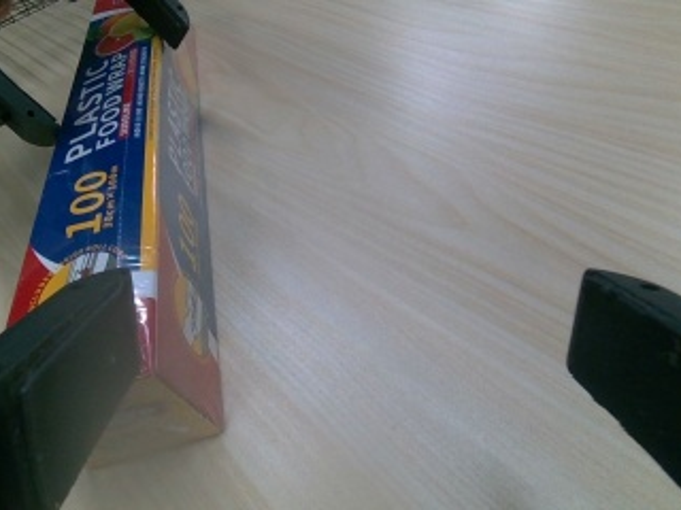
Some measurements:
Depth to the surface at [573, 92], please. 250 mm
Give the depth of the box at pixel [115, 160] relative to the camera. 179 mm
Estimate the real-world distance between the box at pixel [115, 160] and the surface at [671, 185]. 231 mm
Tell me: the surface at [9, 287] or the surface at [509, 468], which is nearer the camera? the surface at [509, 468]
